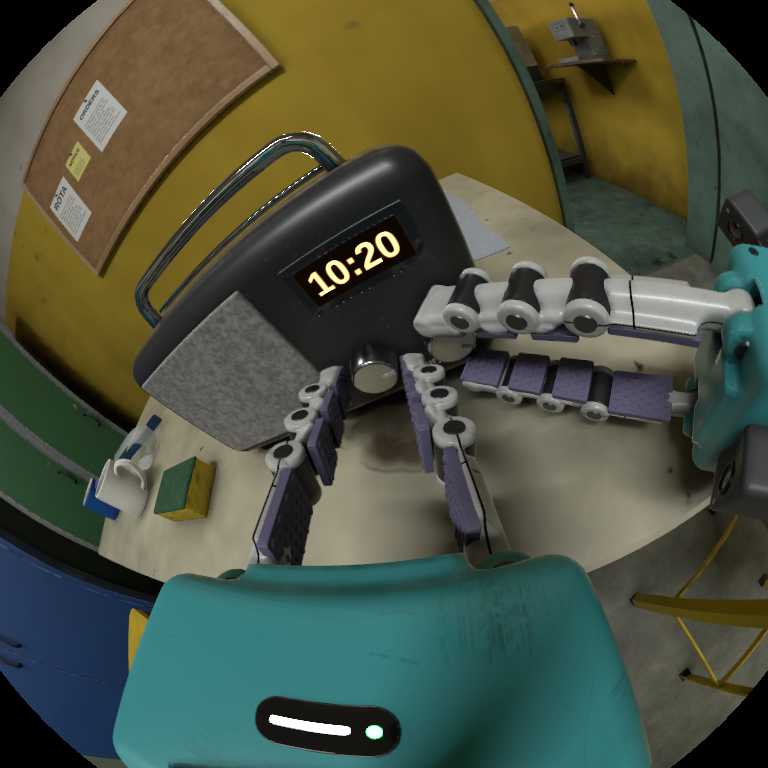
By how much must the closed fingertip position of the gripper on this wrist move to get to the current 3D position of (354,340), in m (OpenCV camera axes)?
(-0.011, -0.029, 0.010)

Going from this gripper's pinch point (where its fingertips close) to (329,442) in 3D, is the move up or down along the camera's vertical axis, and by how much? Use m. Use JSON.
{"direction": "down", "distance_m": 0.019}

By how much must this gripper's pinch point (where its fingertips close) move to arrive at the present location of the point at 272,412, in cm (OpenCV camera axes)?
(-7.6, 1.6, 5.0)

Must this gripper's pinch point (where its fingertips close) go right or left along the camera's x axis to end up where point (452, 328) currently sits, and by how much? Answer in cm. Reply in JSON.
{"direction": "right", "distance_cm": 3.3}

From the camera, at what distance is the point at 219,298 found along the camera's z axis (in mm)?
131

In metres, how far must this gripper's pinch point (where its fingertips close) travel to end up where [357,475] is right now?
0.078

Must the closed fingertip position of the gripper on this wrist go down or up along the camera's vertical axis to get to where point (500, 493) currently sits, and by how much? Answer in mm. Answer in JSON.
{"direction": "down", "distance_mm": 55}

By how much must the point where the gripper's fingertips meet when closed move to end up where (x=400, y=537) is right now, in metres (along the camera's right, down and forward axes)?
(0.015, 0.087, 0.006)

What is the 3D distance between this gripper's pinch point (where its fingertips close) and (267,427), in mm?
111

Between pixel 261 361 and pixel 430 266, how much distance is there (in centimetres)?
11.0

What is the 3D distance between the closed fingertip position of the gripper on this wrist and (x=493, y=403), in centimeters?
8.1

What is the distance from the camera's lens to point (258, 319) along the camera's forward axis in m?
0.140

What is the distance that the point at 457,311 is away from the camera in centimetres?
10.1

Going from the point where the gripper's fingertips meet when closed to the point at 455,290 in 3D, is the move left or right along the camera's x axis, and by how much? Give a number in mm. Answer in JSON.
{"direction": "right", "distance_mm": 33}

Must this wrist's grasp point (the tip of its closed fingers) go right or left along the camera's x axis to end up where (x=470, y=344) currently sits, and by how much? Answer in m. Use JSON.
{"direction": "right", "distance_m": 0.050}

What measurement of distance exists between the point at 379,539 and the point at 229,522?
0.172 m

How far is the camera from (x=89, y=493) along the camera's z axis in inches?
15.05

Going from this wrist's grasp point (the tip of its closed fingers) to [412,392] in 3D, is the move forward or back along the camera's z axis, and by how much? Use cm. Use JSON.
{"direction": "back", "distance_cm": 2.9}

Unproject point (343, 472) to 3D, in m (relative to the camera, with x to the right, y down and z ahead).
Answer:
(-0.030, 0.066, 0.206)

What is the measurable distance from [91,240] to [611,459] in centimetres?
127.7
